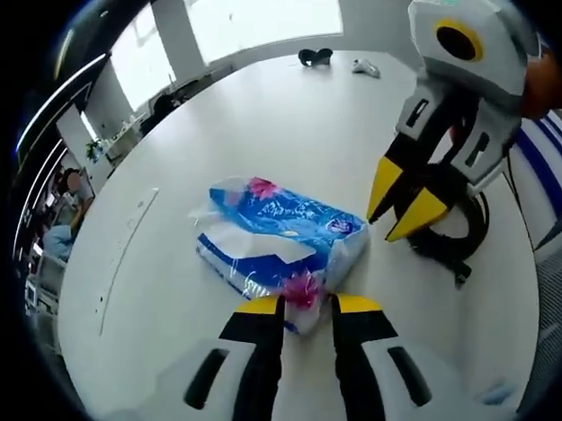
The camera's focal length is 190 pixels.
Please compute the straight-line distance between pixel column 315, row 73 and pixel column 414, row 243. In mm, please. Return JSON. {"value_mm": 648}
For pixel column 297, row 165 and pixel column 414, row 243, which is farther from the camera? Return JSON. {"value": "pixel column 297, row 165"}
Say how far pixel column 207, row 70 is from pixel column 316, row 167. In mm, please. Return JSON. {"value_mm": 2620}
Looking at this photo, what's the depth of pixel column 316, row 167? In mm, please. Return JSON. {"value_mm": 219}
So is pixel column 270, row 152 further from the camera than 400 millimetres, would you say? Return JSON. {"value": false}
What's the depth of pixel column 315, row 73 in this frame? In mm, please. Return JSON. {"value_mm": 530}
